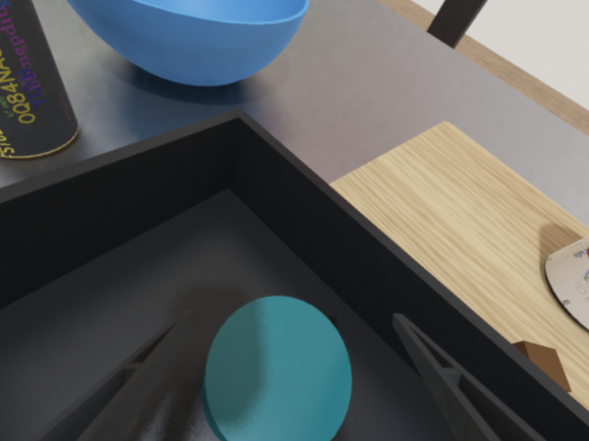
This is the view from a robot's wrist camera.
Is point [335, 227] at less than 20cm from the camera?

Yep

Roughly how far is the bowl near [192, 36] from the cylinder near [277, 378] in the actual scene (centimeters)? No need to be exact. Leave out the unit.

19

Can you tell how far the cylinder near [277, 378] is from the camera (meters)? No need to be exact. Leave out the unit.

0.09

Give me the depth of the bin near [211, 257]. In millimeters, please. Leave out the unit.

159

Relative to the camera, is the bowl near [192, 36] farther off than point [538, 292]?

Nope

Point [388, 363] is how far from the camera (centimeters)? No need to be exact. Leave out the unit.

15

